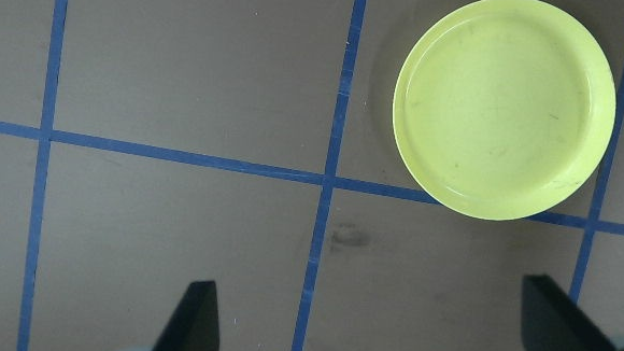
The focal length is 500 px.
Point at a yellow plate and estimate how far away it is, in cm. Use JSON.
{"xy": [504, 107], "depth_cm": 41.7}
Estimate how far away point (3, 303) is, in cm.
43.6
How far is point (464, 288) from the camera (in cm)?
44.1
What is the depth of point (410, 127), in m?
0.415
